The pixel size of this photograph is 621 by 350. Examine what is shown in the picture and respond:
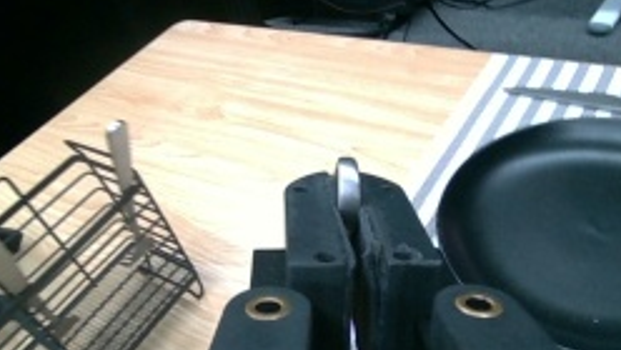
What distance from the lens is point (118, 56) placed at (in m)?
1.68

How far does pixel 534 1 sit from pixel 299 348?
203.3 cm

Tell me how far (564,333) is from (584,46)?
59.53 inches

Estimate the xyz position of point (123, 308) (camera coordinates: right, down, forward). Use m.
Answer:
(-0.152, 0.109, 0.437)

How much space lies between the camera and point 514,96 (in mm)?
518

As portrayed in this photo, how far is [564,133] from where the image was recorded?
1.419 ft

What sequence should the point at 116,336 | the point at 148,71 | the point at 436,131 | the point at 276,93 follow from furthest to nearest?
the point at 148,71 > the point at 276,93 > the point at 436,131 > the point at 116,336

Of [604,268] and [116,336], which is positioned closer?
[604,268]

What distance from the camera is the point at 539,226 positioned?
0.40 m

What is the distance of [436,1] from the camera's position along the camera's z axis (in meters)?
2.01

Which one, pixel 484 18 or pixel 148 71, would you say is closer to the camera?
pixel 148 71

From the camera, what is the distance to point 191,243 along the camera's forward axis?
477 millimetres

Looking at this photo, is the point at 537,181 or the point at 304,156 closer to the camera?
the point at 537,181

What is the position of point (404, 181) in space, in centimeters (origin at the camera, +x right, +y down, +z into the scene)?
(8.0, 0.5, 47.2)

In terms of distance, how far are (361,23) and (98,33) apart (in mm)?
879

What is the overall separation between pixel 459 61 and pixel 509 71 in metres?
0.06

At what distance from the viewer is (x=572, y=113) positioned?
1.578 ft

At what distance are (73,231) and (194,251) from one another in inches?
5.74

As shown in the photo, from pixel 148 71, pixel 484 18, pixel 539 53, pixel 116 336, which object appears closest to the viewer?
pixel 116 336

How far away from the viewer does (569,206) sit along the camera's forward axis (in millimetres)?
401

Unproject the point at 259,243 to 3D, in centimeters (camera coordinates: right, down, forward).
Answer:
(-4.3, 5.8, 45.8)

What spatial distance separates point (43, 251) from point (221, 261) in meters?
0.20

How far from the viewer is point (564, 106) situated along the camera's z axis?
49.1cm
